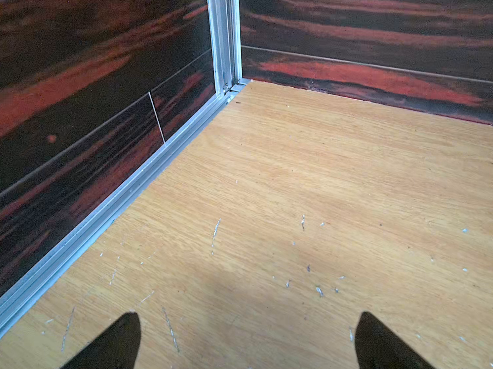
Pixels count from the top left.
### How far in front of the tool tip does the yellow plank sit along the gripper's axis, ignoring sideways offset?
0.170 m.

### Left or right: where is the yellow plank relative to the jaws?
Right.

